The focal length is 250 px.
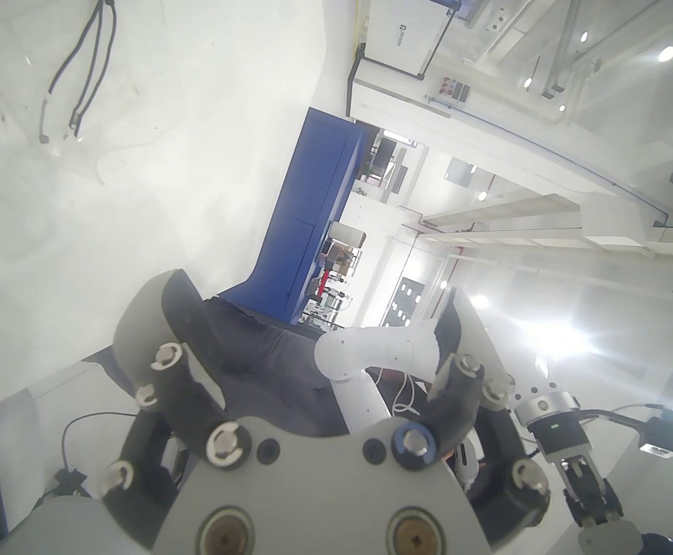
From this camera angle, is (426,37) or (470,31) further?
(470,31)

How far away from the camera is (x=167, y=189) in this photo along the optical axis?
0.274m

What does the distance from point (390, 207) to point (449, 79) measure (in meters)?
3.639

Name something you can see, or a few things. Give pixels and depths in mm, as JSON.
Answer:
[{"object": "blue cabinet", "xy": [309, 211], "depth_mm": 742}]

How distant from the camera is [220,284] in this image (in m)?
0.524

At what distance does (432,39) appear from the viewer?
3299mm

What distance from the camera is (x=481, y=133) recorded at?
4.298m

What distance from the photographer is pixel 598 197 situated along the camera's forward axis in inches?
163.36

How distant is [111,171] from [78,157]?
0.101ft

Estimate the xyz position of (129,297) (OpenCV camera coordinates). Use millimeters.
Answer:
(-223, 22, 277)

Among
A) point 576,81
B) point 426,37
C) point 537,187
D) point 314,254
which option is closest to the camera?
point 314,254

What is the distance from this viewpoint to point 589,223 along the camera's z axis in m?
4.188

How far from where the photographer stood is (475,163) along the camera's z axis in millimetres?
5207

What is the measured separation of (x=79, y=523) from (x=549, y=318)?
642.0 cm

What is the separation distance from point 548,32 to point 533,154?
207.9 centimetres

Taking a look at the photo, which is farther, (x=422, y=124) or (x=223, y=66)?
(x=422, y=124)

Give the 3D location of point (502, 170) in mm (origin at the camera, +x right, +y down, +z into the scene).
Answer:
(3607, -2213, 5012)

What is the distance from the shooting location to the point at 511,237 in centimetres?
586.9
